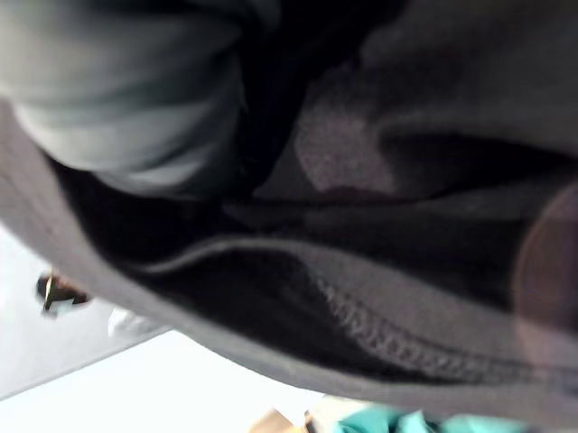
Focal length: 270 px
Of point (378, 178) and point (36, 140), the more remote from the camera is point (378, 178).
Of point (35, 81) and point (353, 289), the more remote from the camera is point (353, 289).
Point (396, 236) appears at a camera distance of 65 mm.
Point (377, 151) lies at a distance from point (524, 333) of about 49 mm.
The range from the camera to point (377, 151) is 67 mm.
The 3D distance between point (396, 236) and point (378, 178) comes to 16 mm.
